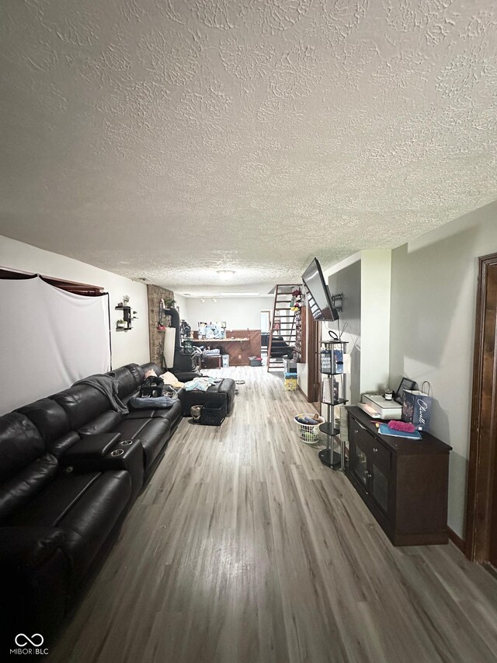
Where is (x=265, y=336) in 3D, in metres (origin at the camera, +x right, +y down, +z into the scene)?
(0.68, 0.18, 9.59)

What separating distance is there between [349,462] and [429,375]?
1.22 metres

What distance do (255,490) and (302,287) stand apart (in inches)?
180

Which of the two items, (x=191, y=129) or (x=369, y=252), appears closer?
(x=191, y=129)

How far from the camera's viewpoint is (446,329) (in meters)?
1.92

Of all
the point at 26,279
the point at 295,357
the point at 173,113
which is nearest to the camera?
the point at 173,113

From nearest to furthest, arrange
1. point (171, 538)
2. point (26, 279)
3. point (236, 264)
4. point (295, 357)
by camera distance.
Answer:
point (171, 538) < point (26, 279) < point (236, 264) < point (295, 357)

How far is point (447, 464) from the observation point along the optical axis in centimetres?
181

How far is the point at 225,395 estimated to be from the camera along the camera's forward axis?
14.0 ft

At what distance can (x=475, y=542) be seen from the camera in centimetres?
171

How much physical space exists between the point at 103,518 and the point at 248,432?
2.34 metres

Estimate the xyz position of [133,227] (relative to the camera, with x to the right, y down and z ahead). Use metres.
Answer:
(-0.93, -0.85, 2.01)

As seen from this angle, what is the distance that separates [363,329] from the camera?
274cm

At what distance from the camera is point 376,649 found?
4.14ft

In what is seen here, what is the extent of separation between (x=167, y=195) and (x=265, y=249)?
4.78ft

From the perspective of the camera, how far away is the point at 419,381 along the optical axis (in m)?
2.22

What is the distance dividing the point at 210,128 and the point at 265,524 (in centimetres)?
262

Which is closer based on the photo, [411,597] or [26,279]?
[411,597]

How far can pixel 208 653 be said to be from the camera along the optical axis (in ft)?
4.08

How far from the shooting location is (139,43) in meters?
0.64

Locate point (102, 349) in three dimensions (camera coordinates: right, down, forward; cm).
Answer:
(-211, 26, 356)

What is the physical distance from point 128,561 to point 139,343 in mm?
3928

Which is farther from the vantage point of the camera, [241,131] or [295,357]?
[295,357]
